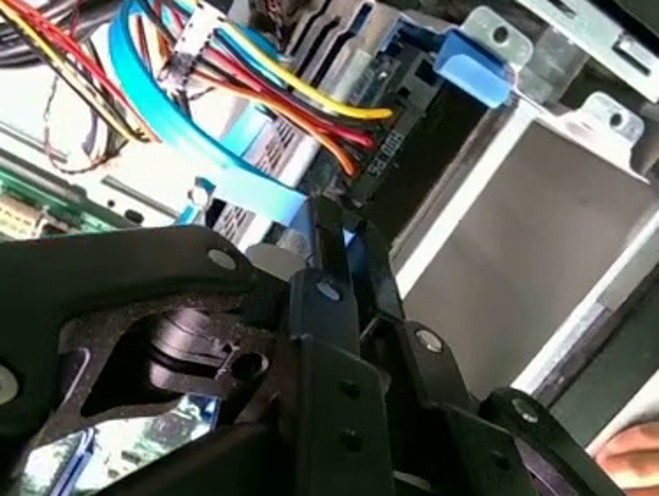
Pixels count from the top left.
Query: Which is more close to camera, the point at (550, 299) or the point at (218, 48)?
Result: point at (218, 48)
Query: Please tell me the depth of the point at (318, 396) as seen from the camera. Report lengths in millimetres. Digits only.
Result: 88
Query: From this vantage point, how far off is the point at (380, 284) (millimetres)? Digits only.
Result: 139
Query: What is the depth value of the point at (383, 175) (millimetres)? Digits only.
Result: 163
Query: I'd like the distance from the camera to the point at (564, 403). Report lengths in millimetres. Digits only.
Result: 180
